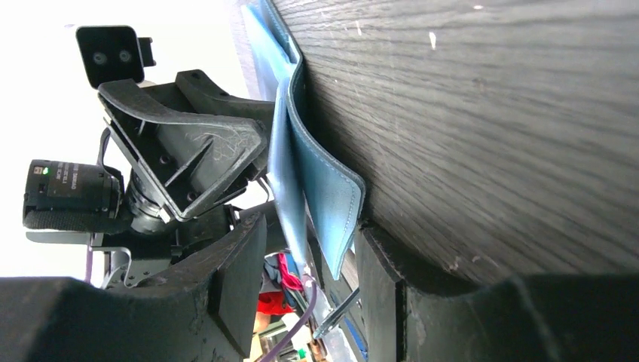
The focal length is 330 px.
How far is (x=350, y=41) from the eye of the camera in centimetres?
10.3

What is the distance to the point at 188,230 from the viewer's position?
345 millimetres

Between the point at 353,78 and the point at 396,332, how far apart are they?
0.256 feet

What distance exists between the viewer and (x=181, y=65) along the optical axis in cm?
55.2

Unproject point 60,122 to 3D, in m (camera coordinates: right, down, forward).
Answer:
(-0.421, -0.103, 0.531)

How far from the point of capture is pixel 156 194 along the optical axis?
0.22 metres

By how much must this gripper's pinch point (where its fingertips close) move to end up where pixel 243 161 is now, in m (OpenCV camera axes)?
(-0.036, -0.031, 0.029)

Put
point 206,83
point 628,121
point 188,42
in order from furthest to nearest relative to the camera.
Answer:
1. point 188,42
2. point 206,83
3. point 628,121

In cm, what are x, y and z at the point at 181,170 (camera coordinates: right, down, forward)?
(-8.1, -0.9, 19.7)

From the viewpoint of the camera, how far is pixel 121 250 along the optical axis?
0.30 metres

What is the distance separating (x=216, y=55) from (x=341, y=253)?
51.6 cm

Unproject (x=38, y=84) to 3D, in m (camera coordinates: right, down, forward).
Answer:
(-0.432, -0.157, 0.502)

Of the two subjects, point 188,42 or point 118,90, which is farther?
point 188,42

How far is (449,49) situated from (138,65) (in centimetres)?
25.3

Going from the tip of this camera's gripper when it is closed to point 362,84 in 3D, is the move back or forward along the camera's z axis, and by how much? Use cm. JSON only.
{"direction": "back", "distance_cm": 4.5}

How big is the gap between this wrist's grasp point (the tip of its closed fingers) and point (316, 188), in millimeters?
17

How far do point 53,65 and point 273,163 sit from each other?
1.822 feet

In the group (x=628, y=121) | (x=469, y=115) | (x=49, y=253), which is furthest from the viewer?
(x=49, y=253)

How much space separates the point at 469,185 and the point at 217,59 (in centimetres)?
57.7

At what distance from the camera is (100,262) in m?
0.33

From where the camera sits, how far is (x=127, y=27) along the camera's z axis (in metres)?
0.23

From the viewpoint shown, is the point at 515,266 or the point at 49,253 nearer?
the point at 515,266

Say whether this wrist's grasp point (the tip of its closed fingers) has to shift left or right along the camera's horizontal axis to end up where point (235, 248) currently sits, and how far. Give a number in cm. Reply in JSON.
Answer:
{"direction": "left", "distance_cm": 2.2}

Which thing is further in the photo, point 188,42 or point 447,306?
point 188,42

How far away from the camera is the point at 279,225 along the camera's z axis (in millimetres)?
375

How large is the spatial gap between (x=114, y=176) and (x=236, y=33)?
9.34 inches

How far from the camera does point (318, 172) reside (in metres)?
0.14
